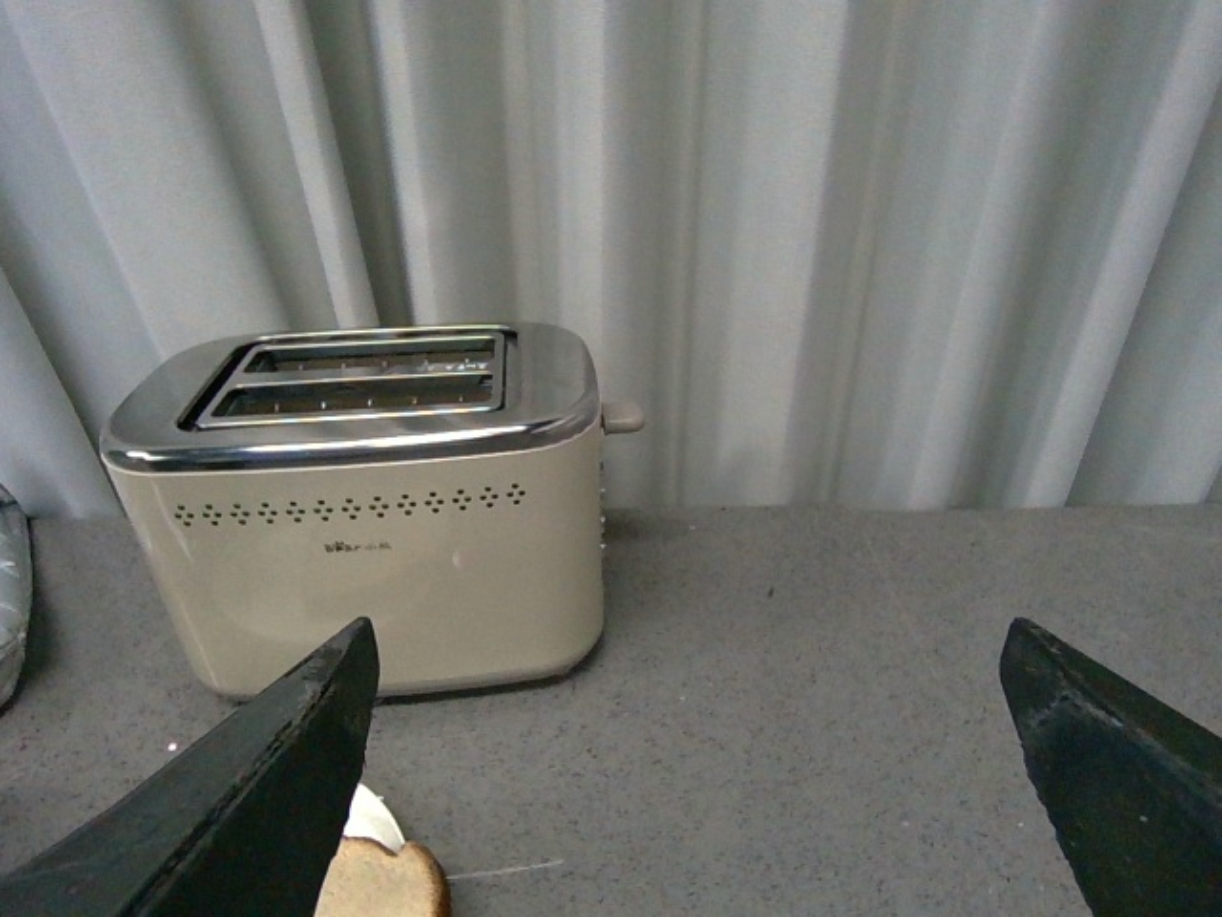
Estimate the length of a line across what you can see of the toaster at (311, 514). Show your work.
Actual span ≈ 23.3 cm
Opposite edges: (132, 522), (601, 502)
Span in pixels = √((601 − 132)² + (522 − 502)²) = 469 px
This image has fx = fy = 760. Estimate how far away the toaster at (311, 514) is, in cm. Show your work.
Distance from the camera = focal length × actual span ÷ span in pixels = 760 × 23.3 ÷ 469 = 37.8 cm
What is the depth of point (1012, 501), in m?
0.66
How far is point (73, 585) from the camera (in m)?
0.54
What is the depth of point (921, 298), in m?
0.57
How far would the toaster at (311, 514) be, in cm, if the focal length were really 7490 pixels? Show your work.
Distance from the camera = focal length × actual span ÷ span in pixels = 7490 × 23.3 ÷ 469 = 372.1 cm
